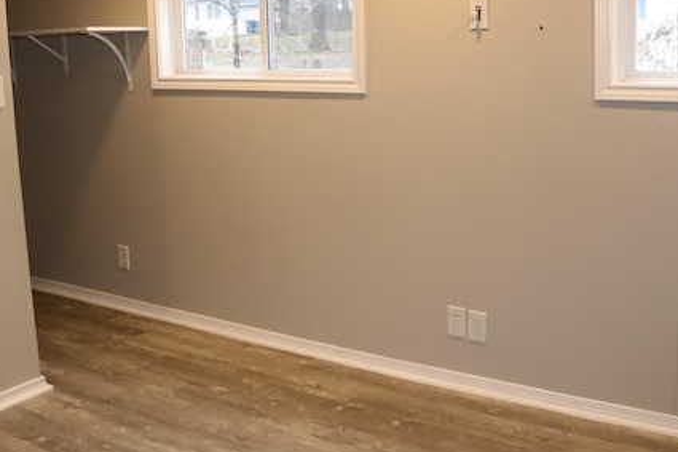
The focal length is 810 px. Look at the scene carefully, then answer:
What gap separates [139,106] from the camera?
4.10 meters

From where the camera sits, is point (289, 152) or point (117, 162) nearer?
point (289, 152)

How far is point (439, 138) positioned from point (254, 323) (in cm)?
137

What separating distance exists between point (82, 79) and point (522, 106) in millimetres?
2461

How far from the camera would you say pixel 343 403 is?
3.24 m

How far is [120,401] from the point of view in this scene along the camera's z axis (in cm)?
329

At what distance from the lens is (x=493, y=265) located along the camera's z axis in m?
3.20

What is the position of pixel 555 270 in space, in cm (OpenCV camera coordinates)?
(82, 17, 307)

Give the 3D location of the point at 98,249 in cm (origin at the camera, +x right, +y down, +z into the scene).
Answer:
(-133, 13, 450)

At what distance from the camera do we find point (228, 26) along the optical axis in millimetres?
3876

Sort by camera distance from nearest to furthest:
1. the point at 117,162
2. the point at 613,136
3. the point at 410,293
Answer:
the point at 613,136 → the point at 410,293 → the point at 117,162

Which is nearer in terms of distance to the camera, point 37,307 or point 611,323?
point 611,323

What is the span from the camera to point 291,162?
11.9 ft

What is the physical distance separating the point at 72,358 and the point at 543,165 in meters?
2.26

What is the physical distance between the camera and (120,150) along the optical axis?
167 inches

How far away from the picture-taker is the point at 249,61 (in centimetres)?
383

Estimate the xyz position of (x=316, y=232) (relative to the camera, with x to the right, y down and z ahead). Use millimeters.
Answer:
(-100, 28, 3641)

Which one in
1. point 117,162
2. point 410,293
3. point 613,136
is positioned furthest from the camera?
point 117,162

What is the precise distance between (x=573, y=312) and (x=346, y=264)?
3.29 feet

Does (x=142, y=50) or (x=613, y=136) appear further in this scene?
(x=142, y=50)

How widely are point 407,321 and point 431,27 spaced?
48.2 inches

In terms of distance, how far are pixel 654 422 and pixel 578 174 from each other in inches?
37.0

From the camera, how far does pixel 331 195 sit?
11.7 feet
